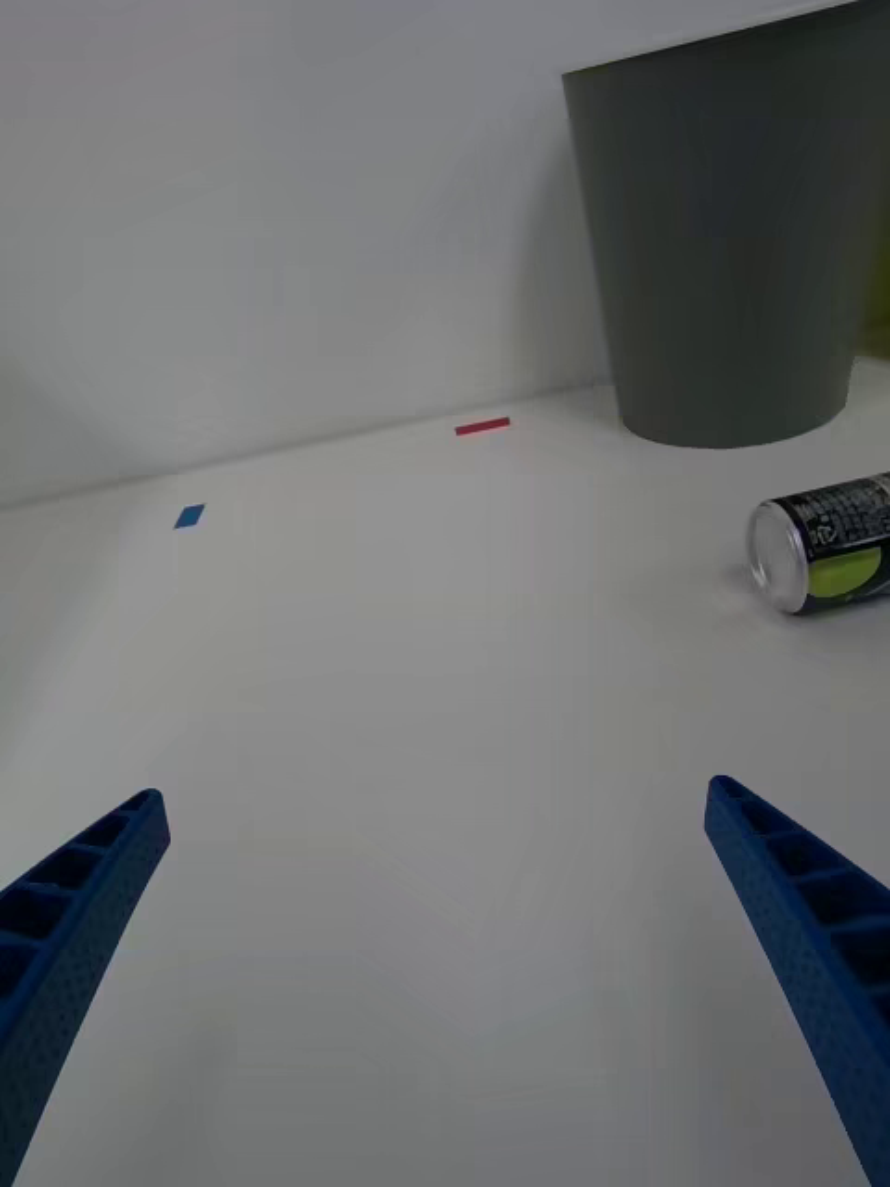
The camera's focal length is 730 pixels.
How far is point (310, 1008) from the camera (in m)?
0.219
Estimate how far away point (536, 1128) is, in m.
0.181
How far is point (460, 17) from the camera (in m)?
0.491
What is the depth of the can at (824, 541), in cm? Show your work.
True span ≈ 5.4 cm
Edge pixels: (812, 489), (840, 607)
Span in the image = √((840 − 812)² + (607 − 489)²) = 121 px
Distance from the camera = focal length × true span ÷ span in the image = 730 × 5.4 ÷ 121 = 32.6 cm
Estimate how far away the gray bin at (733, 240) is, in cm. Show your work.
True span ≈ 23.1 cm
Edge pixels: (725, 35), (789, 438)
Span in the image = √((789 − 725)² + (438 − 35)²) = 408 px
Distance from the camera = focal length × true span ÷ span in the image = 730 × 23.1 ÷ 408 = 41.3 cm
